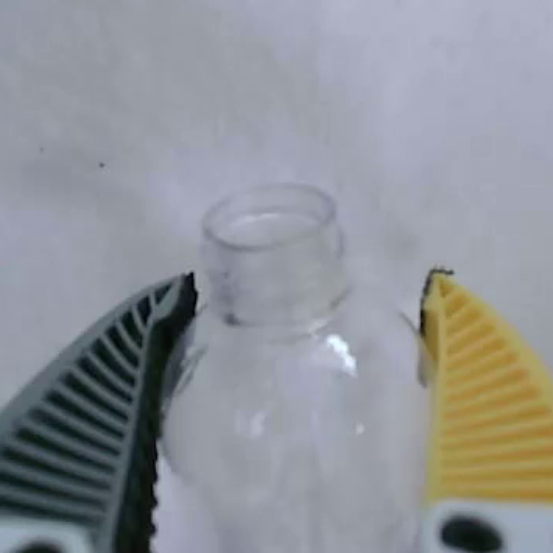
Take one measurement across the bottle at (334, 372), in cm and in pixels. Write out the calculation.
Physical span ~ 4.0 cm
Edges: (169, 372), (430, 372)
Span in the image = 430 - 169 = 261 px
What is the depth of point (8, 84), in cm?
14.2
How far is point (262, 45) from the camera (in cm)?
14.2
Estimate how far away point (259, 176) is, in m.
0.15
